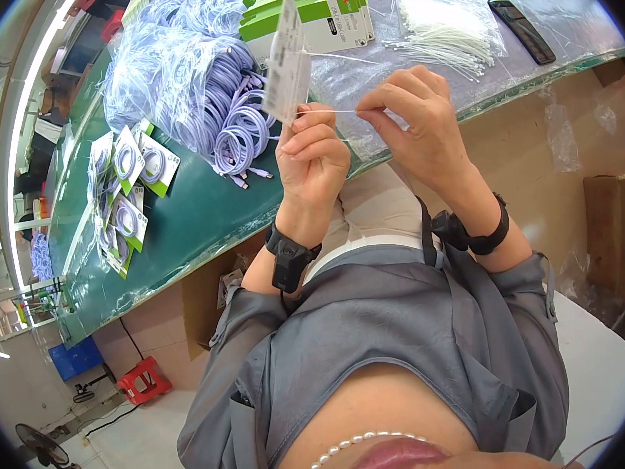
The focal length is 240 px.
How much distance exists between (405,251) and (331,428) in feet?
1.002

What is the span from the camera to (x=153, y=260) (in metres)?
0.521

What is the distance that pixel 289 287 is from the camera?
284 millimetres

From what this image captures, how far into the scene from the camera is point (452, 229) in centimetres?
26.5

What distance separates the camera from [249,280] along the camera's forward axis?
1.151ft

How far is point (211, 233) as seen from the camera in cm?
45.1

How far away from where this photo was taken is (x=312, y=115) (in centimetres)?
21.1

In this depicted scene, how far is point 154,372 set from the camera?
68.57 inches

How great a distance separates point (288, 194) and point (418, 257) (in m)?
0.252

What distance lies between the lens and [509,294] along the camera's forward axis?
21.4 cm

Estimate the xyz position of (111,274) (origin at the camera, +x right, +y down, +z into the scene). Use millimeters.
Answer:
(-695, 144, 607)

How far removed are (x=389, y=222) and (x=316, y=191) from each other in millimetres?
255

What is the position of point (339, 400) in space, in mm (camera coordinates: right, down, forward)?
(24, 142, 169)

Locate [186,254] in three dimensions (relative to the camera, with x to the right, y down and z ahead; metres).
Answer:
(-0.280, 0.047, 0.480)

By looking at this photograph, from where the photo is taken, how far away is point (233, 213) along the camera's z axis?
0.424 m

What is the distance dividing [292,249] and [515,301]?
0.900 feet
